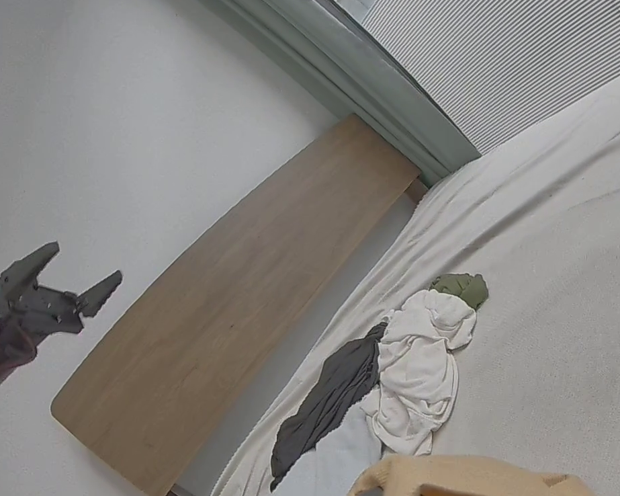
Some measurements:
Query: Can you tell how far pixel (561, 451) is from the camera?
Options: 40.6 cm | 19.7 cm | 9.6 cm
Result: 19.7 cm
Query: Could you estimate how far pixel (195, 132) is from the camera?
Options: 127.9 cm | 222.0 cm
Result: 127.9 cm
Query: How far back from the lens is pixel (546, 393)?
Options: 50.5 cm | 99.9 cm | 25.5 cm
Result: 25.5 cm
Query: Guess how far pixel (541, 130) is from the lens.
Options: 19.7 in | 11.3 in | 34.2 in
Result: 34.2 in
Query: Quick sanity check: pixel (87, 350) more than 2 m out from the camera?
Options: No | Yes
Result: No
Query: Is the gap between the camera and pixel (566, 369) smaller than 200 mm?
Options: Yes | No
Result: No
